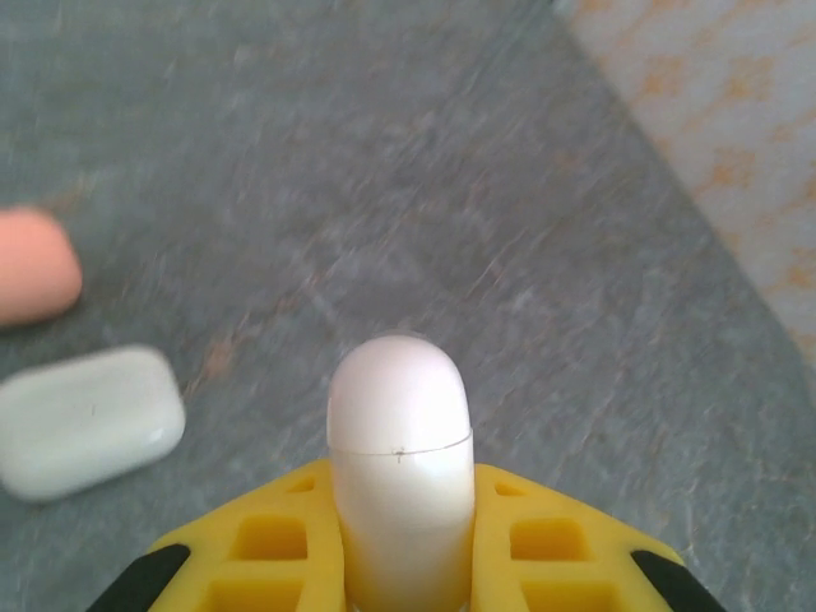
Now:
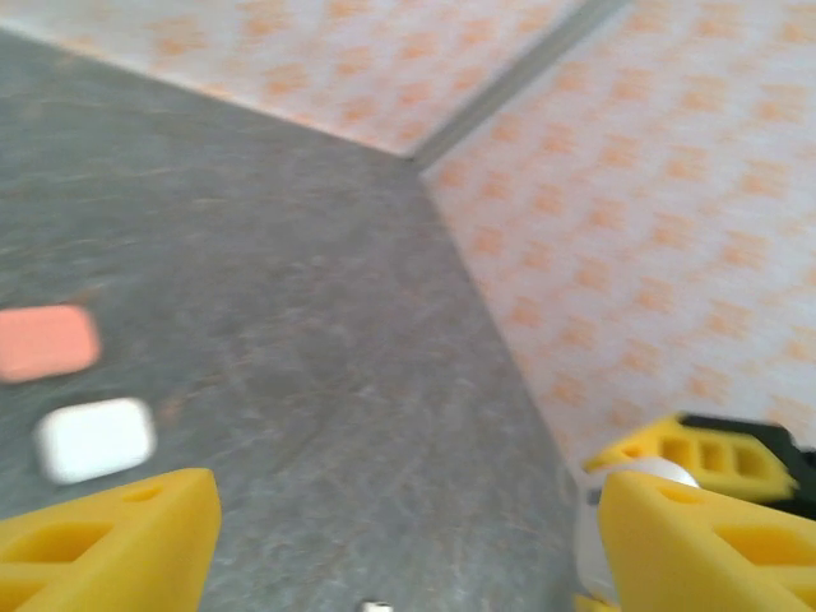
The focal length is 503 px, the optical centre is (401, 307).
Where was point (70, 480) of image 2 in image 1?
[40, 491]
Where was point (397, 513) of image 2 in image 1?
[591, 478]
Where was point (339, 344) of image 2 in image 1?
[472, 237]
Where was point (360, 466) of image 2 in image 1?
[526, 412]
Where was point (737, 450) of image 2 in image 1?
out of view
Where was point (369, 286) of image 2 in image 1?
[503, 152]
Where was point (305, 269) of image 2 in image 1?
[408, 136]
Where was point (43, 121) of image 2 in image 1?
out of view
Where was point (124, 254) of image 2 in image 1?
[127, 133]
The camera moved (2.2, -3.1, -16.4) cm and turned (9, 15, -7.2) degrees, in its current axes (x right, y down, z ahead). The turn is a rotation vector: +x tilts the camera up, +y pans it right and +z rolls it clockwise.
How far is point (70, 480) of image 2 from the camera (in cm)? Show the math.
In image 1: (40, 491)
Lens distortion: small
With the camera's turn undone = (40, 491) rotated by (-9, -15, 7.2) degrees = (-298, 584)
Parallax in x = -298 - 70 = -368 px
Pixels from centre = -298 - 401 = -699 px
Depth = (focal length * move right - pixels from centre * move ahead) / parallax = (503 * 2.2 - (-699) * (-16.4)) / (-368) = (1106.6 - 11463.6) / (-368) = -10357 / (-368) = 28.1 cm
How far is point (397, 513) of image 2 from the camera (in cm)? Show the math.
In image 1: (591, 478)
Lens distortion: small
With the camera's turn undone = (591, 478) rotated by (-9, -15, 7.2) degrees = (432, 574)
Parallax in y = 574 - 513 = 61 px
Pixels from centre = 574 - 307 = 267 px
Depth = (focal length * move down - pixels from centre * move ahead) / parallax = (503 * (-3.1) - 267 * (-16.4)) / 61 = (-1559.3 - (-4378.8)) / 61 = 2819.5 / 61 = 46.2 cm
